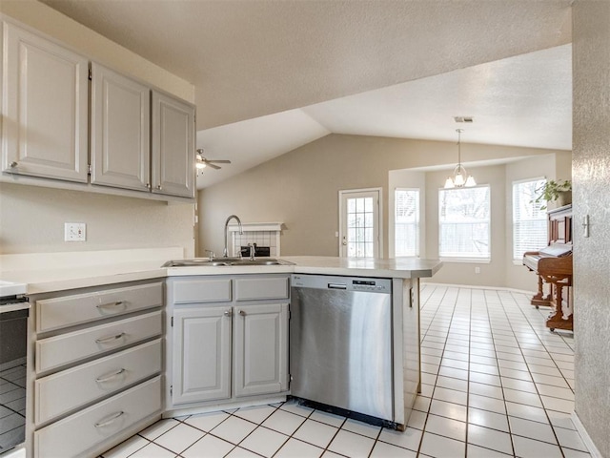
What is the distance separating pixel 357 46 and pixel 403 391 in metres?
2.10

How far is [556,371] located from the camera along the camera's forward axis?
246cm

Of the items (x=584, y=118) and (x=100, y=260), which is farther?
(x=100, y=260)

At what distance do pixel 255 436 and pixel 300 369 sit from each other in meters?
0.43

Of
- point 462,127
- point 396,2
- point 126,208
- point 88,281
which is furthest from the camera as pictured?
point 462,127

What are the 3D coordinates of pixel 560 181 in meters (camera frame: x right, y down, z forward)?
(3.96, -0.73, 4.90)

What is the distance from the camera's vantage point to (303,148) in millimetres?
7277

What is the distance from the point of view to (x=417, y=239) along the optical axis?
6.60 metres

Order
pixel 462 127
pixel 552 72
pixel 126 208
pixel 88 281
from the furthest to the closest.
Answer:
pixel 462 127 → pixel 552 72 → pixel 126 208 → pixel 88 281

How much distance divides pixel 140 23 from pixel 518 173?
20.3ft

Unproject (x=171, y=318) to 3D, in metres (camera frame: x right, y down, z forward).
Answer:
(-0.75, 0.50, 1.78)

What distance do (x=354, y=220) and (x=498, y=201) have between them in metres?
2.75

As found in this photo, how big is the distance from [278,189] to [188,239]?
5049 millimetres

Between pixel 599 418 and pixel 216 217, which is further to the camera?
pixel 216 217

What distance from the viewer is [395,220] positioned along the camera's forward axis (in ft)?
21.2

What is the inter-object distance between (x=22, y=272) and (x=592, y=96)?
2898mm

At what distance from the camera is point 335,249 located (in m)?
6.91

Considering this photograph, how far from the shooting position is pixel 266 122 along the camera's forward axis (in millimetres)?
5738

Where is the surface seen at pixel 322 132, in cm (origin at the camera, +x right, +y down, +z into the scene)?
(38, -210, 688)

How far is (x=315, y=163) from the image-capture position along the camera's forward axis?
7.16m

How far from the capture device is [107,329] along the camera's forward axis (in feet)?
4.88

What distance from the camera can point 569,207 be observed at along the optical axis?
3.58 metres

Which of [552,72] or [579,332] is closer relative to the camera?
[579,332]
